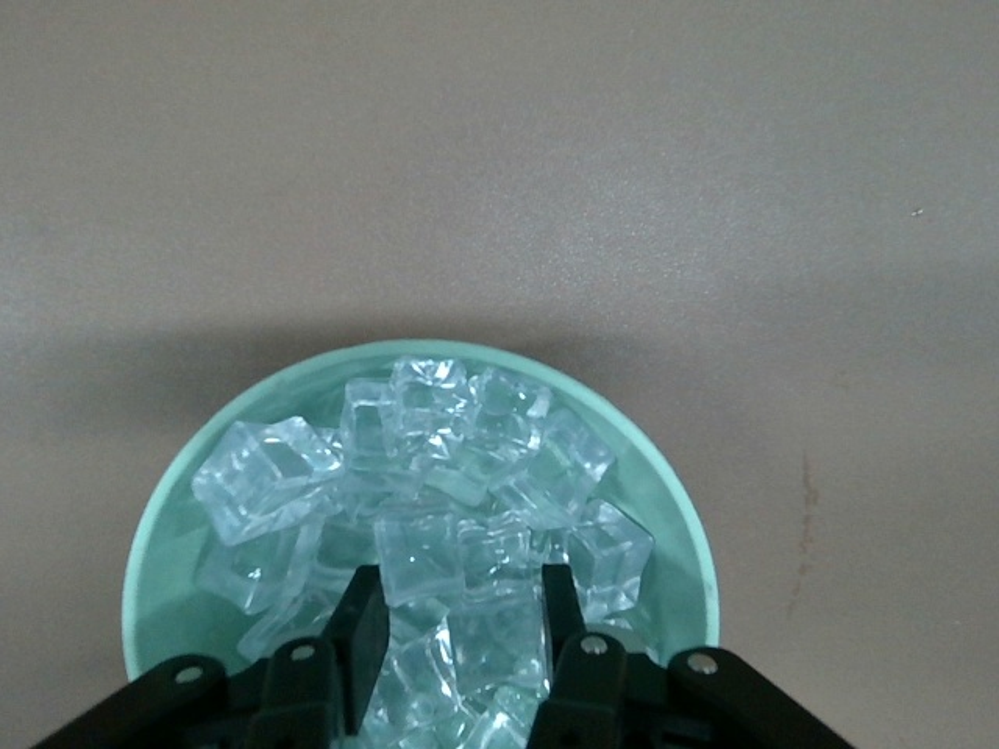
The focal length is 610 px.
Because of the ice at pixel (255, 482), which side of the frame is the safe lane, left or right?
Right
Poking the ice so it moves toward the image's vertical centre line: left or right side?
Left
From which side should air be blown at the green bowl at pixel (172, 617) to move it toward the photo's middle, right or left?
Left
